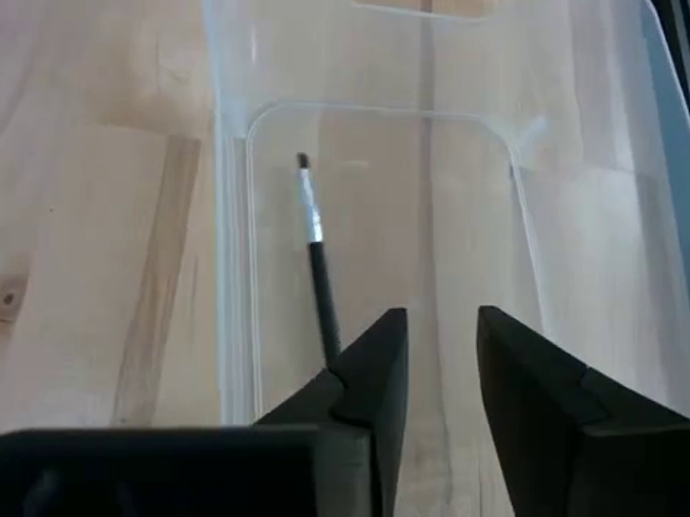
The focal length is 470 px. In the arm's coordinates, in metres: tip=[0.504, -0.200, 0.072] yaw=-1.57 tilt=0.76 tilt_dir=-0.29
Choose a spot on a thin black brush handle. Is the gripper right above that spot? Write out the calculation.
Thin black brush handle: pixel (315, 248)
Going straight down, the gripper lands at: (386, 375)
Offset right in the image ≈ -0.030 m
Offset up in the image ≈ 0.046 m
Image right, in the arm's axes = (cos(yaw), sin(yaw)) = (cos(-1.57), sin(-1.57)) = (0.001, -1.000)
Image up, in the arm's axes = (-sin(yaw), cos(yaw)) = (1.000, 0.001)
Move = offset right * image right + offset up * image up = -0.030 * (0.001, -1.000) + 0.046 * (1.000, 0.001) = (0.046, 0.030) m
New position = tip + move = (0.504, -0.200) + (0.046, 0.030) = (0.550, -0.170) m
Length of the move = sqrt(0.046^2 + 0.030^2) = 0.055 m
Lined up (within 0.02 m)? 0.055 >= 0.02, so no
